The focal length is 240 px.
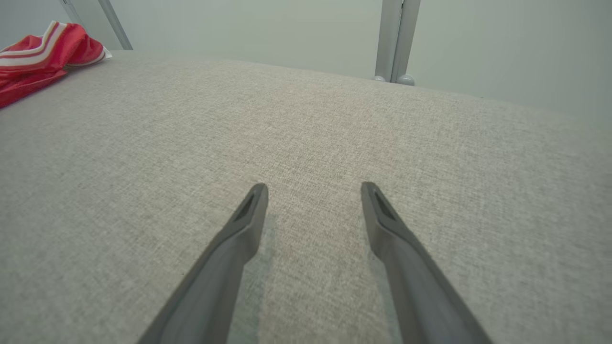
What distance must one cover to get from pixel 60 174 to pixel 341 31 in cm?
52.5

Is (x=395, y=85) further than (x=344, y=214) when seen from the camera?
Yes

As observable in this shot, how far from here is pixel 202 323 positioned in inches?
2.09

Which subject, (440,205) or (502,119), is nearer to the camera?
(440,205)

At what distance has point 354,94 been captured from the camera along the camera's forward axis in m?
0.20

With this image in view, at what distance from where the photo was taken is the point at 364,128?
0.16 m

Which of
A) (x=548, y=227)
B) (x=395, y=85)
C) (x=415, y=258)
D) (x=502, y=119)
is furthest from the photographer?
(x=395, y=85)

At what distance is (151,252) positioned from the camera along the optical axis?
0.10 metres

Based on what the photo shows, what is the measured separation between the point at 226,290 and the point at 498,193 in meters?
0.13

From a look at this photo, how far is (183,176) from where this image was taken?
0.14 m

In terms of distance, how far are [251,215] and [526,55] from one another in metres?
0.56

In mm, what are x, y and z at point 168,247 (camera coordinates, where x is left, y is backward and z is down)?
(61, -104, 34)

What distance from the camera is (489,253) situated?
9.1 centimetres

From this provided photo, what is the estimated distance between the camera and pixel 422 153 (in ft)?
0.45

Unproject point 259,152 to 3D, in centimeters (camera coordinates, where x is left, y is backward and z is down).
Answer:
(2.8, -14.8, -1.1)

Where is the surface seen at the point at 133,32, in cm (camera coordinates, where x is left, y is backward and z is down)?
(60.1, -79.4, -48.4)

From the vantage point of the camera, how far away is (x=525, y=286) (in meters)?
0.08

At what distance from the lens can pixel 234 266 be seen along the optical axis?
0.228 feet

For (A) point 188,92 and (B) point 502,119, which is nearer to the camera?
(B) point 502,119

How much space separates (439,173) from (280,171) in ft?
0.28

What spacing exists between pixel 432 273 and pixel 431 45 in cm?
52.8

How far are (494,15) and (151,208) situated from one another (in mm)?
556

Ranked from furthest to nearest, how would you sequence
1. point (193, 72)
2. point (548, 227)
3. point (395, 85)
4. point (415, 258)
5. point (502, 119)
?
point (193, 72)
point (395, 85)
point (502, 119)
point (548, 227)
point (415, 258)
